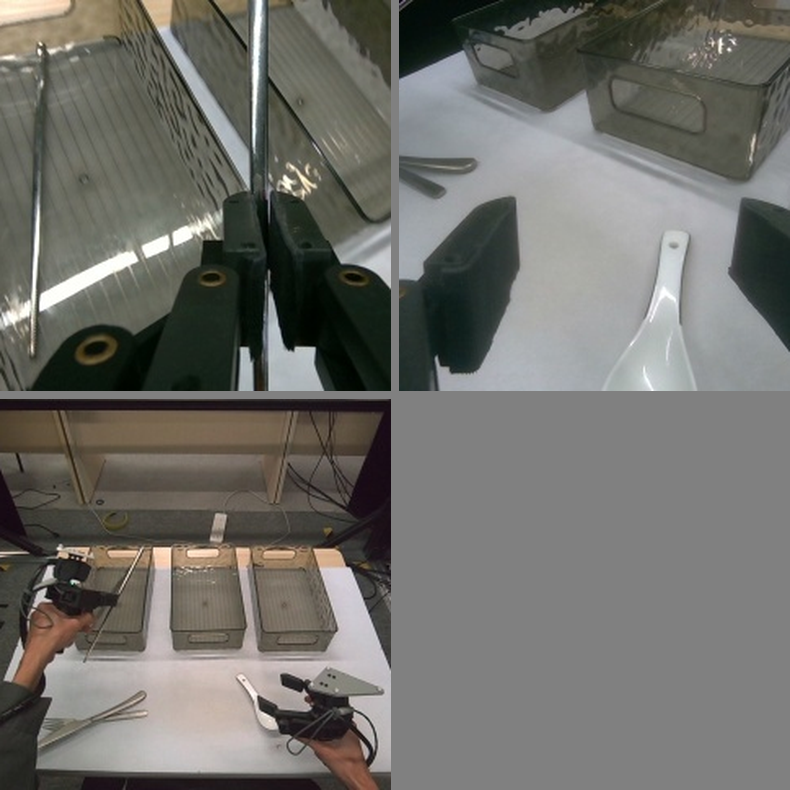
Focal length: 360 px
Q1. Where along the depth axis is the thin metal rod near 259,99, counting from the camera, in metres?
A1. 0.096 m

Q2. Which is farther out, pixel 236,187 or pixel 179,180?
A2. pixel 179,180

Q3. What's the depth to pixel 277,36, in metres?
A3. 0.360 m

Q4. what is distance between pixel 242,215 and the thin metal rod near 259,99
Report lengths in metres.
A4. 0.033 m

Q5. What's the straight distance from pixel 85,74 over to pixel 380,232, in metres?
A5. 0.282 m

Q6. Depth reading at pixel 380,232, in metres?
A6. 0.286 m

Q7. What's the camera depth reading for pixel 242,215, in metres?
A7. 0.087 m

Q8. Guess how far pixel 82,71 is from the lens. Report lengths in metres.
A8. 0.310 m

